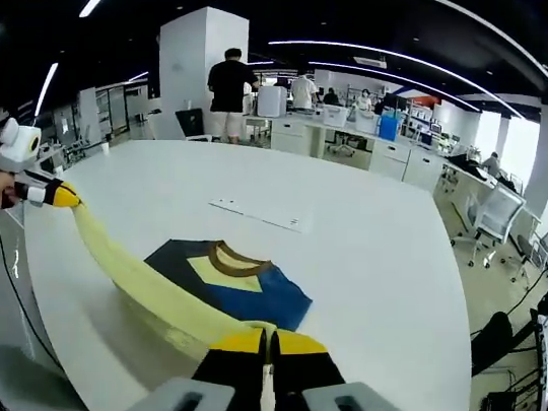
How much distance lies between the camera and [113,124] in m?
4.632

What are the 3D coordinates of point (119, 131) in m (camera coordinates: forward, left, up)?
(4.876, 4.526, 2.370)

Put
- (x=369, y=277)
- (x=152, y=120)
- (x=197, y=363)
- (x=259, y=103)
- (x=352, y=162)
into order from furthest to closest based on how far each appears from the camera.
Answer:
(x=352, y=162), (x=259, y=103), (x=152, y=120), (x=369, y=277), (x=197, y=363)

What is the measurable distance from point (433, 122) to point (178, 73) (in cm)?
563.7

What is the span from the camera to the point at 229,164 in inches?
35.94

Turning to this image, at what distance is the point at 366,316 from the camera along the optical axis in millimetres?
311

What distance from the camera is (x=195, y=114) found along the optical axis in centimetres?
245.3

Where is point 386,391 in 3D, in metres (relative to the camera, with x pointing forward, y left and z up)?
(0.187, -0.169, -0.259)

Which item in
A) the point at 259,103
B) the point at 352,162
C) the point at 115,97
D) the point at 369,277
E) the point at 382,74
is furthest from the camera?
the point at 382,74

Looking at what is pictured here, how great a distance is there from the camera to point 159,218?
536 millimetres

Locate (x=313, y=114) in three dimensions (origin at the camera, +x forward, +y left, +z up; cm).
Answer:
(308.9, -61.2, 143.4)

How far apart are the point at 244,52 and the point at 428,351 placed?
12.176 feet

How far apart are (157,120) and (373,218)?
6.240 feet

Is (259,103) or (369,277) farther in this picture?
(259,103)

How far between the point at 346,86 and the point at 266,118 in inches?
188.77

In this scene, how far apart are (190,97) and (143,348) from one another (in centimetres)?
296.2

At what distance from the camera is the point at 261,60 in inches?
224.88

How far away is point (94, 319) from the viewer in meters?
0.244

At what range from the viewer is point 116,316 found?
10.38 inches

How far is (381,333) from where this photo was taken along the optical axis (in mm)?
279

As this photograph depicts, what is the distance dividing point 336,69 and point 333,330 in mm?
7101

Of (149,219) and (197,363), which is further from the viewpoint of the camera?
(149,219)

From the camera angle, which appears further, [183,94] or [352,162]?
[352,162]
